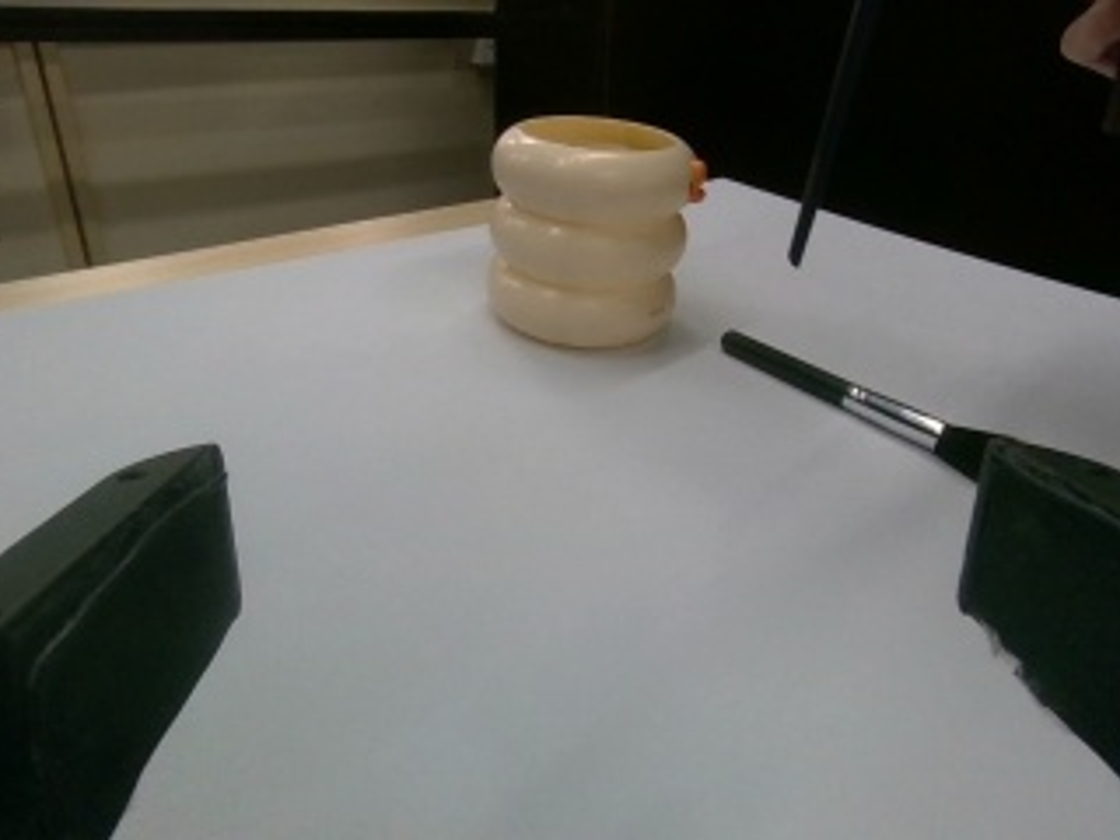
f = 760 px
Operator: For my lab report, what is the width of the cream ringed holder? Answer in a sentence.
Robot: I'd put it at 0.095 m.
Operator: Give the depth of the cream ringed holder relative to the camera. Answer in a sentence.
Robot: That's 0.357 m.
